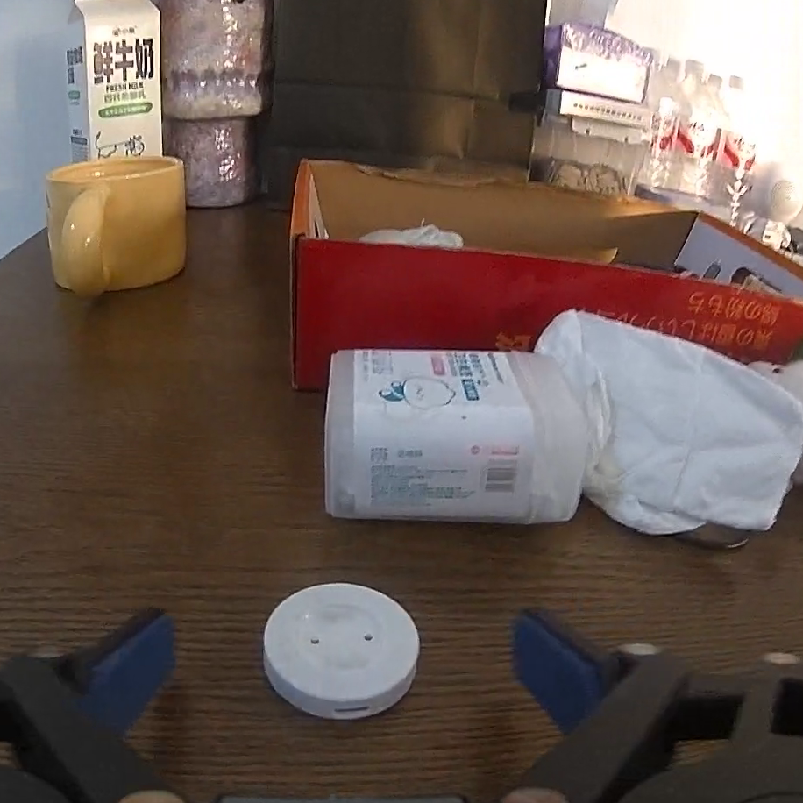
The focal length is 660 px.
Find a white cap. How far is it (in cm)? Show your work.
Position in the image: (337, 644)
Endpoints: (264, 650), (418, 650)
Size in pixels = 418 − 264 = 154 px
True size ≈ 3.9 cm
Distance = focal length × true size ÷ size in pixels = 660 × 3.9 ÷ 154 = 16.7 cm
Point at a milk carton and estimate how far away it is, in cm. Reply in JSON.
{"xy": [113, 51], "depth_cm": 46.5}
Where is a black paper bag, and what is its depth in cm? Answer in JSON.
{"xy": [410, 15], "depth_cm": 51.2}
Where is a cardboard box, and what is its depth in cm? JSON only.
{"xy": [449, 308], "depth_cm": 26.8}
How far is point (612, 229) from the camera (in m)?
0.470
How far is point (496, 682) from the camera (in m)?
0.166
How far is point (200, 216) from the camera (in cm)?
57.1
